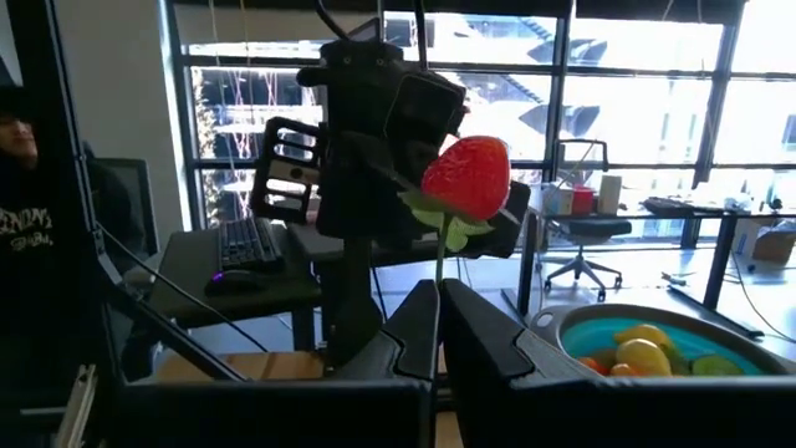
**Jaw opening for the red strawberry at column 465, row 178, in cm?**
Looks like 2.0 centimeters.

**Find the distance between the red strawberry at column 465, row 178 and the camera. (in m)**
Depth: 0.103 meters.

